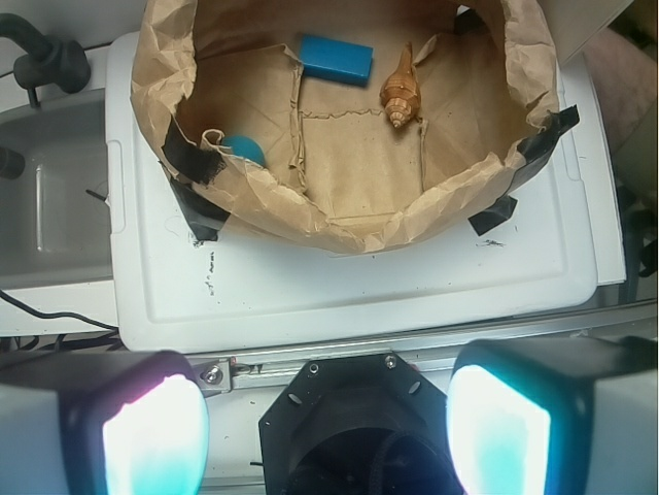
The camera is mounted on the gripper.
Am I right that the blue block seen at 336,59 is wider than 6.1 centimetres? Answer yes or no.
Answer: no
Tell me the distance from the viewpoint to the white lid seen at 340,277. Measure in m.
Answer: 0.291 metres
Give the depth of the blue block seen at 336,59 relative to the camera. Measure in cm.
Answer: 28.9 centimetres
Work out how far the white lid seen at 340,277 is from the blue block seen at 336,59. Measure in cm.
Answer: 18.9 centimetres
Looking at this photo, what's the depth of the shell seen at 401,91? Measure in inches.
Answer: 10.8 inches
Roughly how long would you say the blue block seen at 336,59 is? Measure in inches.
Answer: 2.5 inches
